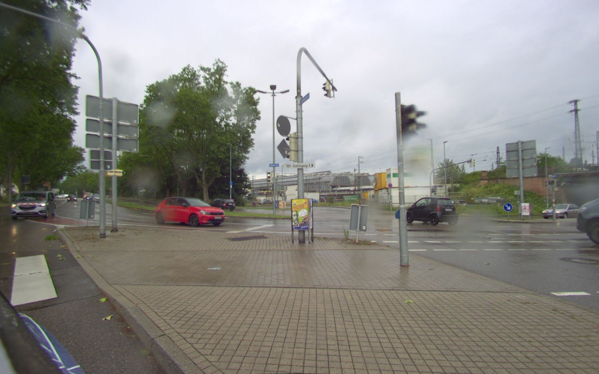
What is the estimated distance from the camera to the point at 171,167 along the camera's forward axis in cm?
6386

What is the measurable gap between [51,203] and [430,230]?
23737mm

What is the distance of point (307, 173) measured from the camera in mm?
49416

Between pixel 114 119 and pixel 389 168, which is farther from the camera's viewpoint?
pixel 389 168

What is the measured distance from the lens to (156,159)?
2494 inches

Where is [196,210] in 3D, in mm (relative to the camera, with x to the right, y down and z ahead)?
(-4737, 1167, 14929)

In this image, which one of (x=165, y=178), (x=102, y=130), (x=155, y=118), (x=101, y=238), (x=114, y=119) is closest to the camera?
(x=101, y=238)

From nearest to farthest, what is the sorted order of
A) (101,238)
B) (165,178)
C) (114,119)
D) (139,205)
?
(101,238), (114,119), (139,205), (165,178)

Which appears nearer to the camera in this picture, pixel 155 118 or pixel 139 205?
pixel 139 205

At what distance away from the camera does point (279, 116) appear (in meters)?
8.79

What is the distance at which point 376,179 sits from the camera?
5381 centimetres

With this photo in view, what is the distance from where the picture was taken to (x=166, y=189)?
7470 centimetres

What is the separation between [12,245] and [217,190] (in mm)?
40724

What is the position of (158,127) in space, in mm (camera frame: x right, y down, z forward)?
(-19549, -8087, 44591)

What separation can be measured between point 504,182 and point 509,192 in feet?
9.11

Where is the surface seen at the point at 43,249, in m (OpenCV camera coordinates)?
(-6.07, 1.50, 7.52)

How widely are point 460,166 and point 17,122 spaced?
7918cm

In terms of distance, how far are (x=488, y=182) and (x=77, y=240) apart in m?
56.1

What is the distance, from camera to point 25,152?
49827 mm

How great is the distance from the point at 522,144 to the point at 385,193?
25.4 m

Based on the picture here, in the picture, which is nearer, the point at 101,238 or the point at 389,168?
the point at 101,238

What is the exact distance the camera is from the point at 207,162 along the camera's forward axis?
165 ft

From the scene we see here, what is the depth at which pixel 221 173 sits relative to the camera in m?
49.1
